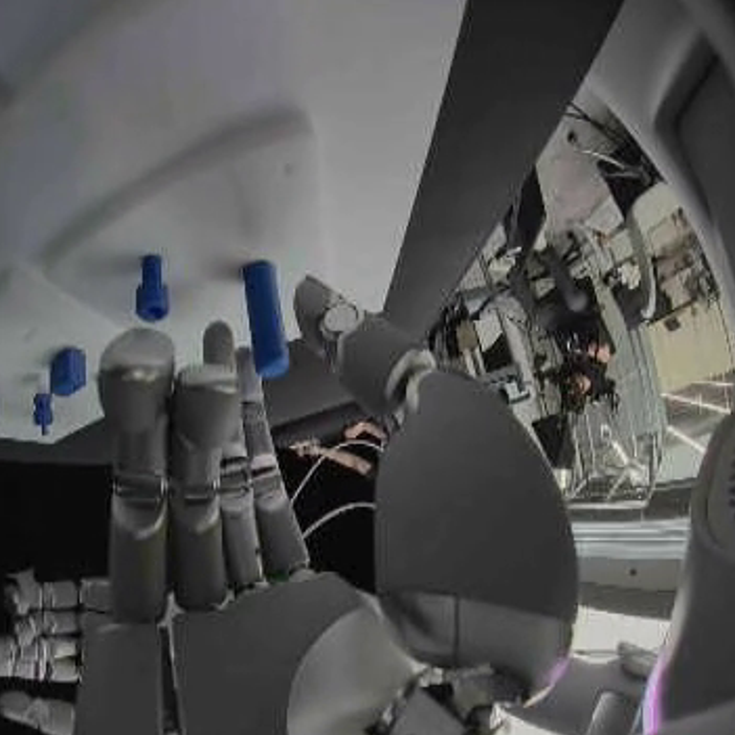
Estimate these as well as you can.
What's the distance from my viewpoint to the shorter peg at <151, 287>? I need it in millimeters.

87 mm

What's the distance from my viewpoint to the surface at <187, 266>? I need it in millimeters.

110 mm

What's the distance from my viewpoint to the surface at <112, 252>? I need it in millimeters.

79 mm

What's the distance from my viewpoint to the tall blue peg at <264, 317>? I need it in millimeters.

125 mm

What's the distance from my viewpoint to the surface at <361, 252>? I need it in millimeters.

170 mm

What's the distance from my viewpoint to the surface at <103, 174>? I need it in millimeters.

58 mm

